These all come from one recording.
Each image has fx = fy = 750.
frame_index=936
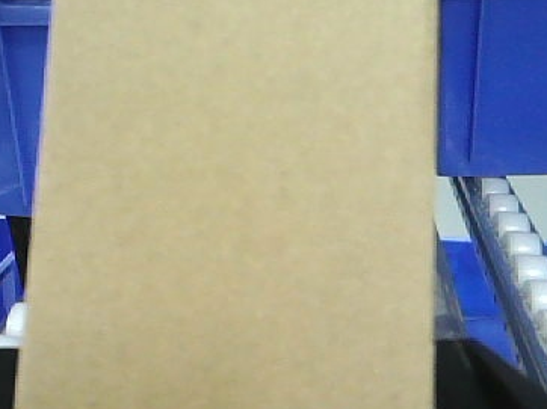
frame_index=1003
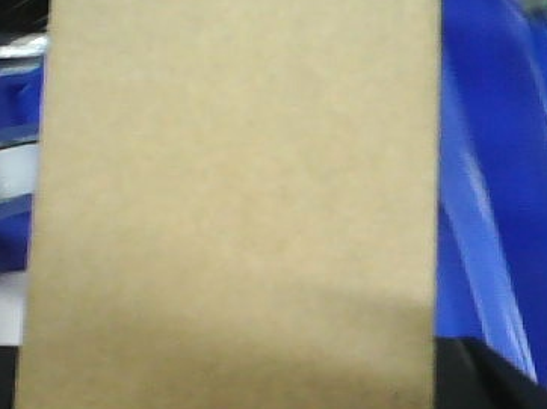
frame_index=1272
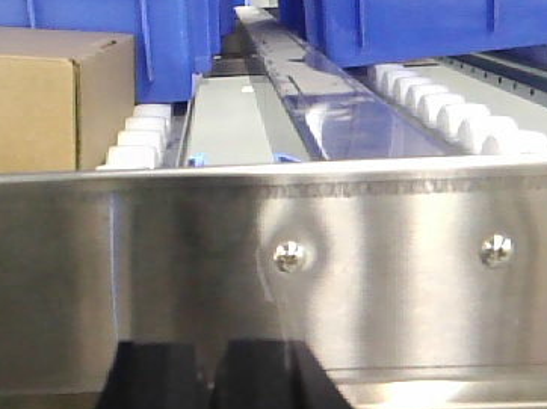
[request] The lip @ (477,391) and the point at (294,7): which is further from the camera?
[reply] point at (294,7)
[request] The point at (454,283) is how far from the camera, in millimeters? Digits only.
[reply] 212
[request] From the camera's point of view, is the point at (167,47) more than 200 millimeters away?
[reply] yes
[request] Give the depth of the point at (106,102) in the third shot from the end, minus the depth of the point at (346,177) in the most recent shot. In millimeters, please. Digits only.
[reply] -119
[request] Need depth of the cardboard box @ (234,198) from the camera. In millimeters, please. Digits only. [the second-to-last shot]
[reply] 94
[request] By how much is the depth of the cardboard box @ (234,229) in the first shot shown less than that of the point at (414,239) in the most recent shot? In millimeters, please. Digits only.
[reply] 125
